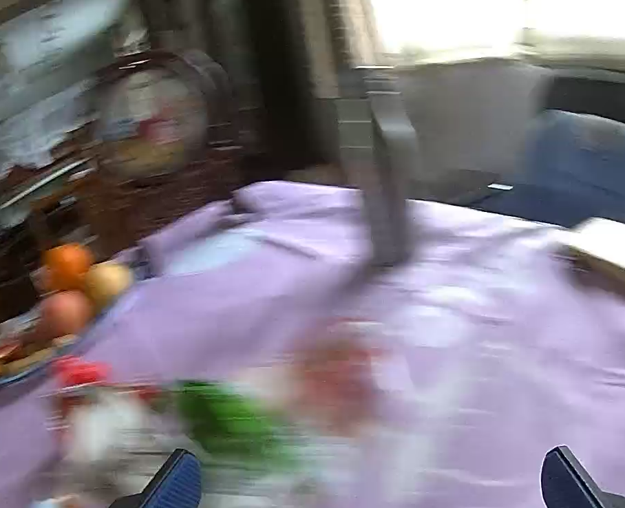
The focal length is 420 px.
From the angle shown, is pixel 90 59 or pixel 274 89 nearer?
pixel 274 89

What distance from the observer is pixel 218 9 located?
1.898 metres

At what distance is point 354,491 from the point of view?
0.215 meters

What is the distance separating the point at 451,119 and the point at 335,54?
45.6cm

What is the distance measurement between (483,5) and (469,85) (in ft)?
0.909

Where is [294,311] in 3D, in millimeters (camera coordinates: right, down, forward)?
(-18, 57, 420)

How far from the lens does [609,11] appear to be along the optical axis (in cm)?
74.7

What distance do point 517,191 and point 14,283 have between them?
14.838 ft

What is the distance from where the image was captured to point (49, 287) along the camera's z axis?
1.822ft

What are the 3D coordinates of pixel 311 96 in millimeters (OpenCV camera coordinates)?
(-20, -651, 1661)

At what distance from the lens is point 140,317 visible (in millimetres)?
533

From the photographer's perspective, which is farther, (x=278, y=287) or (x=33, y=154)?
(x=33, y=154)

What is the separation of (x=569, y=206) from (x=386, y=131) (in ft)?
2.159

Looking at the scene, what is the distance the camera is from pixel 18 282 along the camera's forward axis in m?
3.657

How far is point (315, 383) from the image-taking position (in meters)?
0.275

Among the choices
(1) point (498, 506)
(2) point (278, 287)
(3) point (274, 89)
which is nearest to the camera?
(1) point (498, 506)

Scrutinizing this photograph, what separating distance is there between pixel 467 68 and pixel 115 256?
1.127m

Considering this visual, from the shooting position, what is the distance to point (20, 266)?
3.515 m

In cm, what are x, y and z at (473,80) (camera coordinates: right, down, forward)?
(48.1, -56.9, 120.0)

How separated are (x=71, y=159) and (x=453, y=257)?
4.788 m

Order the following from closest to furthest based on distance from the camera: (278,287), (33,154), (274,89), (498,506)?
(498,506)
(278,287)
(274,89)
(33,154)

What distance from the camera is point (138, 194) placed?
2.253ft
